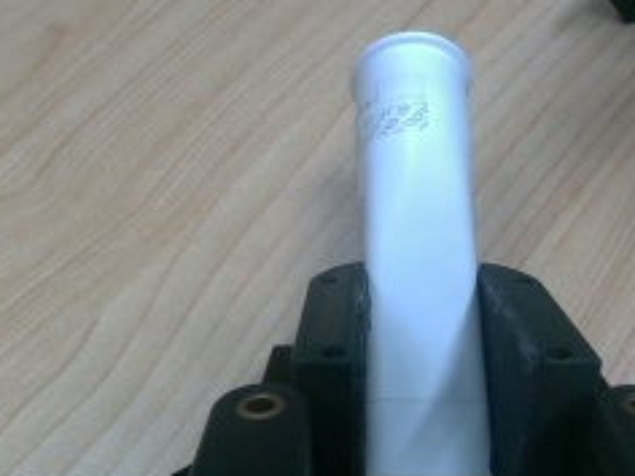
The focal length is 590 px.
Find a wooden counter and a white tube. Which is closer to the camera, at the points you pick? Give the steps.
Wooden counter: at (130, 176), depth ≈ 15.9 cm
White tube: at (415, 243), depth ≈ 9.2 cm
Comparison: 9.2 < 15.9
Answer: white tube
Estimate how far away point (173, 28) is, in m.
0.188
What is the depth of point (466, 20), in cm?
18.3
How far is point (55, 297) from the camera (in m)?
0.142
